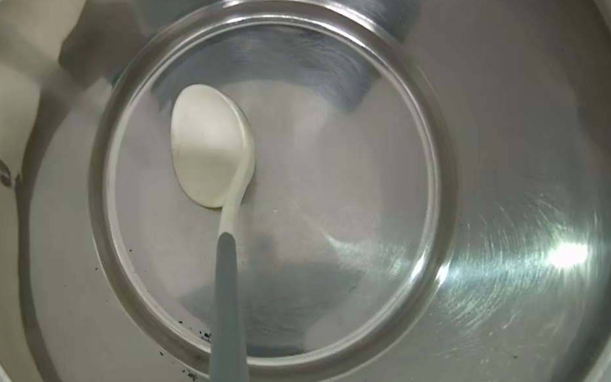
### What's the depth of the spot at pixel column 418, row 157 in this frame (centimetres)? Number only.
33.0

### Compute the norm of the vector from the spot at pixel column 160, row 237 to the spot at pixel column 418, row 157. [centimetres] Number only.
19.2

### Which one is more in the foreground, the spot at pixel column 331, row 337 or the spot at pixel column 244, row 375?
spot at pixel column 244, row 375

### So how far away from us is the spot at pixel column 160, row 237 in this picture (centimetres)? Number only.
30.5

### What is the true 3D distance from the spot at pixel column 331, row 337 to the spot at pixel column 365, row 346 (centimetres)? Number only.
2.3

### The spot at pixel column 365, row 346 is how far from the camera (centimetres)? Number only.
30.7

